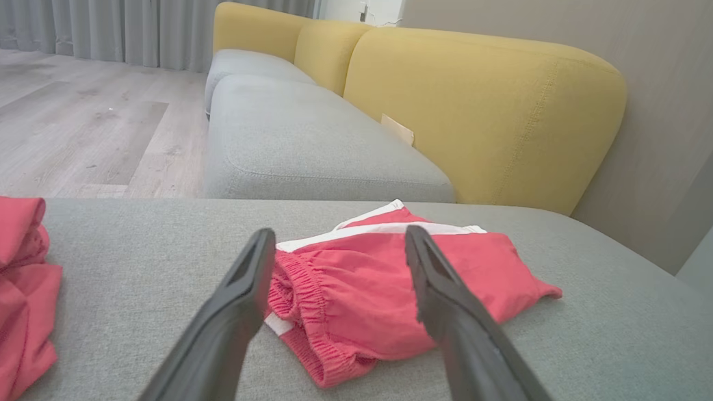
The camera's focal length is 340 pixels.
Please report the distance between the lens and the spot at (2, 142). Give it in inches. Estimated at 45.8 inches.
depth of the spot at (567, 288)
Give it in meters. It's roughly 0.397 meters from the lens.
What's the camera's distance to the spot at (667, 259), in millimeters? It's about 838 millimeters away.
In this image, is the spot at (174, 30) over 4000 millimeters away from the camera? No
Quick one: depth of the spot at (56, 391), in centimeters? It's roughly 17.3 centimeters from the lens.
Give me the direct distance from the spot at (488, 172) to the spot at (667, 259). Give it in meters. It's about 0.513 meters.
